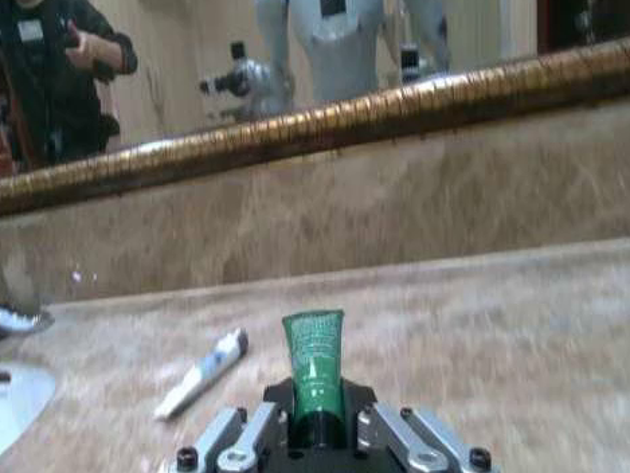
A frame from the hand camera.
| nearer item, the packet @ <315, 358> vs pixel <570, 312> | The packet @ <315, 358>. |
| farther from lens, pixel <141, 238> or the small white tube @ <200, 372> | Pixel <141, 238>. |
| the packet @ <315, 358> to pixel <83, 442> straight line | 31.7 centimeters. |
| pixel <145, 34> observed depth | 240.0 centimeters. |
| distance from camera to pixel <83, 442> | 40.1 centimeters. |
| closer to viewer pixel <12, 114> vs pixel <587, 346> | Pixel <587, 346>. |
